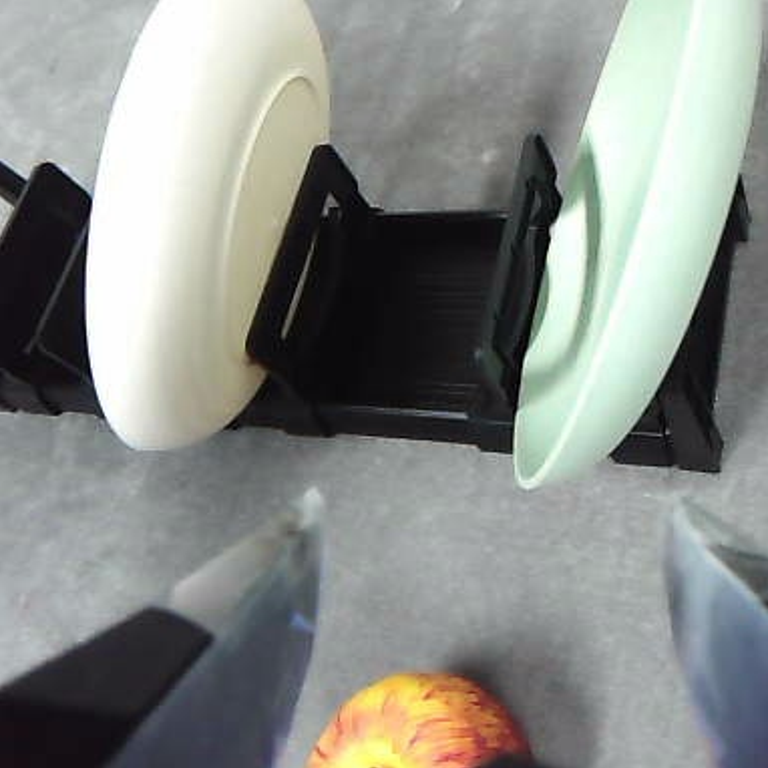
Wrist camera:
Prompt: up or down in the picture so the gripper points at the apple at (x=411, y=754)
Answer in a sentence.
Response: In this camera frame, the fingers aim at the apple at (x=411, y=754) once they move down.

Prompt: Guess how far the apple at (x=411, y=754) is from the lens. (Unit: centimeters) Answer in a sentence.
Response: From the look of it, the apple at (x=411, y=754) is 27.7 cm from the camera.

Prompt: Give the lateral move that would center the gripper on the apple at (x=411, y=754). (Unit: centimeters) Answer in a sentence.
Response: In the left-right direction, the apple at (x=411, y=754) is displaced from the claw by 2.6 cm left.

